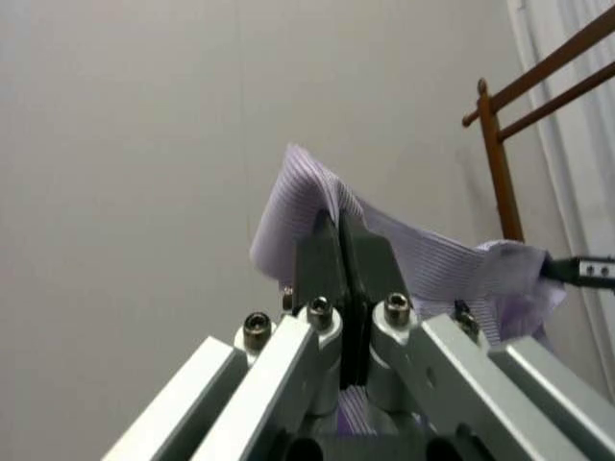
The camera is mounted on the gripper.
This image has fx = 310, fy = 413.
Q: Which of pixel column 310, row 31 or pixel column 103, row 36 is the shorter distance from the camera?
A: pixel column 103, row 36
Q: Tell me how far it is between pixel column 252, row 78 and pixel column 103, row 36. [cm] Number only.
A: 35.9
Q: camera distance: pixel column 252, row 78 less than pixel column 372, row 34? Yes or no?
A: yes
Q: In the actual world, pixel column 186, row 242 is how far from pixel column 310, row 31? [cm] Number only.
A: 58.7
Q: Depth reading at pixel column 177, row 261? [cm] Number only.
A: 69.9
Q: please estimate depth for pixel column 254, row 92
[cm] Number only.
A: 83.7
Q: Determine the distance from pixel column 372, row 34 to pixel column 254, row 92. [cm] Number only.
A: 43.1
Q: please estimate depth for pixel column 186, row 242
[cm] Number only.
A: 71.6
